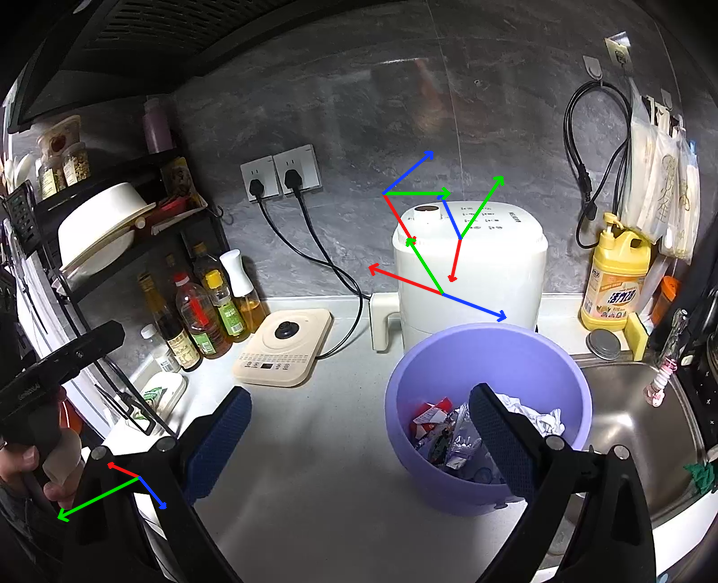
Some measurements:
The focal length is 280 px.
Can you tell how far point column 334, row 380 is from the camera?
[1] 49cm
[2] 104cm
1
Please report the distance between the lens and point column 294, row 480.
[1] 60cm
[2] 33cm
2
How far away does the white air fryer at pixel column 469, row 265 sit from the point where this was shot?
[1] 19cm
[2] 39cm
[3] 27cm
3
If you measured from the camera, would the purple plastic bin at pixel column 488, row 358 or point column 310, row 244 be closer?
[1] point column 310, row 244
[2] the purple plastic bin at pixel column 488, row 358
2
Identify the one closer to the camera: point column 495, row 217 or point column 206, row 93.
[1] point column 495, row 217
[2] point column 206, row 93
1
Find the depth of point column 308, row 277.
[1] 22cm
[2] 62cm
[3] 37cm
2
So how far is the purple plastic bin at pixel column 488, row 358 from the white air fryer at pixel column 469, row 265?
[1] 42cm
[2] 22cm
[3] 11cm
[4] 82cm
3
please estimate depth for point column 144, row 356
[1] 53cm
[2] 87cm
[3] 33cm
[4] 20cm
1
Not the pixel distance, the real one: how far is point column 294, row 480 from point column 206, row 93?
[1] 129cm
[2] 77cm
2
